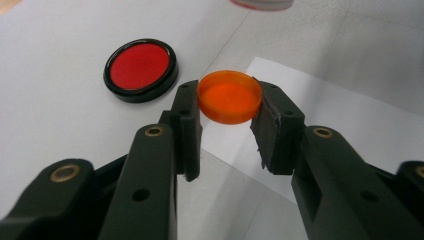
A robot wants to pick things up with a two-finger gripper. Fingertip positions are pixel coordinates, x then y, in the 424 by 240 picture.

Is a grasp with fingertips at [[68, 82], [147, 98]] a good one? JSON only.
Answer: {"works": false, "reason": "finger_hits_object"}

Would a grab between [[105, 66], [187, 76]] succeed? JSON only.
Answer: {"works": true}

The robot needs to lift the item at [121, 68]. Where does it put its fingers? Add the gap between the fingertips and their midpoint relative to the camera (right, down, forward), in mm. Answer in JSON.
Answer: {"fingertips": [[99, 95], [185, 52]], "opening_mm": 90, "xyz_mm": [-65, -45, 206]}

